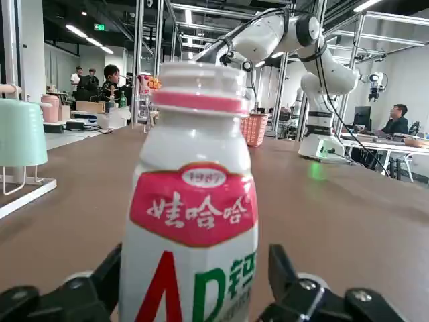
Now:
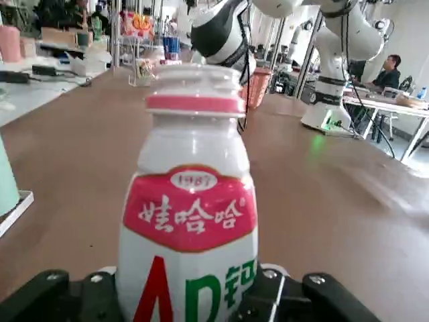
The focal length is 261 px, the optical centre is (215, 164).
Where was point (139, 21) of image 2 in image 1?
[153, 82]
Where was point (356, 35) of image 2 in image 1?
[331, 74]
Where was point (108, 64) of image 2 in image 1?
[128, 121]
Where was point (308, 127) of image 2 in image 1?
[304, 157]
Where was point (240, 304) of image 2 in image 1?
on the gripper
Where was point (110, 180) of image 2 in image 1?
[118, 180]
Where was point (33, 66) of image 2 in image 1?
[67, 122]
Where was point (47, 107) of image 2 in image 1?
[75, 144]
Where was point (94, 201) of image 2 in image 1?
[103, 189]
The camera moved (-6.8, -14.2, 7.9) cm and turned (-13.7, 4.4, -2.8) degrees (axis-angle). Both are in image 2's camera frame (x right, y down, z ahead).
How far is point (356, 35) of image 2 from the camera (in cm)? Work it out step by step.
Same point in image 1: (331, 74)
Lens distortion: small
Without the rotation = (331, 74) rotated by (13.7, -4.4, 2.8) degrees = (326, 7)
Disparity in x = 326 - 356 = -30 px
Pixels from centre = 326 - 215 = 111 px
Depth = (focal length · move right - pixels from centre · move ahead) / disparity = (261 · (-6.8) - 111 · 7.9) / (-30) = (-1774.8 - 876.9) / (-30) = -2651.7 / (-30) = 88.4 cm
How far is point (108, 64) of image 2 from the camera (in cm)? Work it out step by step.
Same point in image 1: (128, 121)
Lens distortion: small
Without the rotation = (128, 121) rotated by (13.7, -4.4, 2.8) degrees = (101, 45)
Disparity in y = 45 - 64 = -19 px
Pixels from centre = 45 - 164 = -119 px
Depth = (focal length · move down - pixels from centre · move ahead) / disparity = (261 · (-14.2) - (-119) · 7.9) / (-19) = (-3706.2 - (-940.1)) / (-19) = -2766.1 / (-19) = 145.6 cm
